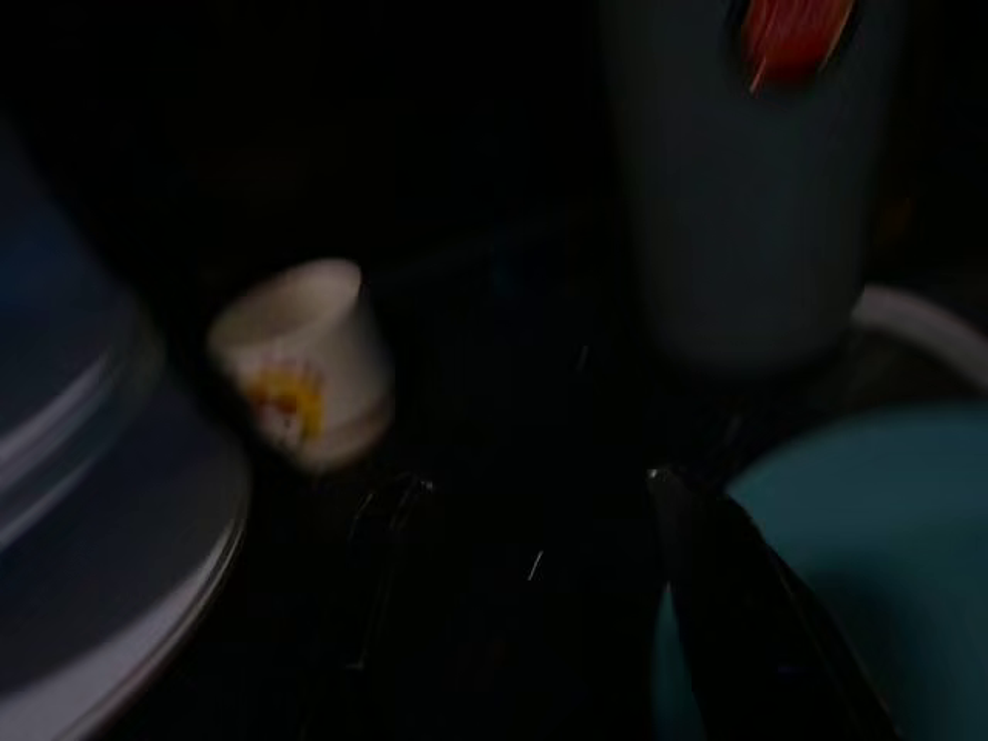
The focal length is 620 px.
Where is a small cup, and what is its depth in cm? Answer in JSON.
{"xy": [300, 348], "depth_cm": 29.4}
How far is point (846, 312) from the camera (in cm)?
30.7
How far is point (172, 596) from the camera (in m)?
0.271
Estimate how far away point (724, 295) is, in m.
0.287
